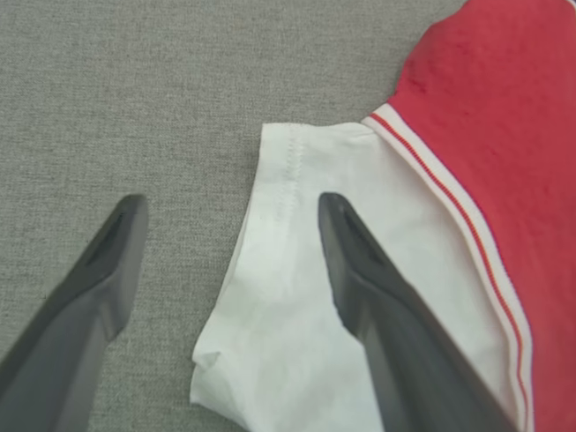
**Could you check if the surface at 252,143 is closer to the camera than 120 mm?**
No.

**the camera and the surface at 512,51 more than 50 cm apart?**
No.

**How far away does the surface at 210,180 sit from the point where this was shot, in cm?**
From the viewpoint of this photo, the surface at 210,180 is 18.5 cm away.

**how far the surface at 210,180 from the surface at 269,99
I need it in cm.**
Going straight from the surface at 210,180 to the surface at 269,99 covers 5.2 cm.

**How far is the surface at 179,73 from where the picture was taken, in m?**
In this image, the depth of the surface at 179,73 is roughly 0.200 m.

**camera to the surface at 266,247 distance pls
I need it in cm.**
In this image, the depth of the surface at 266,247 is roughly 17.6 cm.

